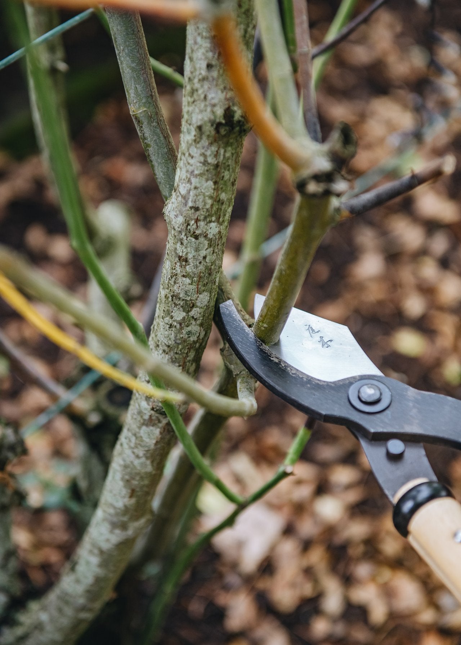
Operator: Is it the pivot bolt at pixel x=369, y=396 or the slender green shoot at pixel x=85, y=245 that's closer to the camera?
Robot: That would be the slender green shoot.
Operator: Hey, how wide's the slender green shoot at pixel x=85, y=245?
Robot: roughly 0.9cm
Operator: 5cm wide hole, the pivot bolt at pixel x=369, y=396 pass or not
Robot: yep
Operator: How wide does the stem being cut at pixel x=294, y=265 measure?
Robot: About 1.9cm.
